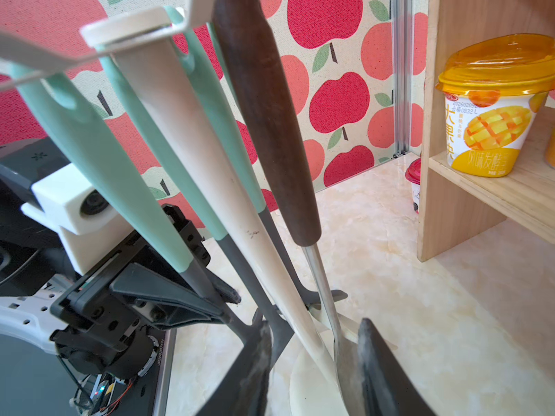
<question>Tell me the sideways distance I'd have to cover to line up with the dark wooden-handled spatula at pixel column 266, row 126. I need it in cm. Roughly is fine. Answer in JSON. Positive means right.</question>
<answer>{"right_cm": -2}</answer>
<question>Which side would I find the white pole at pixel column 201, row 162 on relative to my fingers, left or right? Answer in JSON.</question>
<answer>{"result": "left"}</answer>
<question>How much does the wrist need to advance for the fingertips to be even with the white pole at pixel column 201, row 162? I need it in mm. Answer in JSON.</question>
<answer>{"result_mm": 34}</answer>
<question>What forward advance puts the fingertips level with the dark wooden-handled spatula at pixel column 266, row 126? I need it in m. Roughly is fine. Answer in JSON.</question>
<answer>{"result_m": 0.03}</answer>
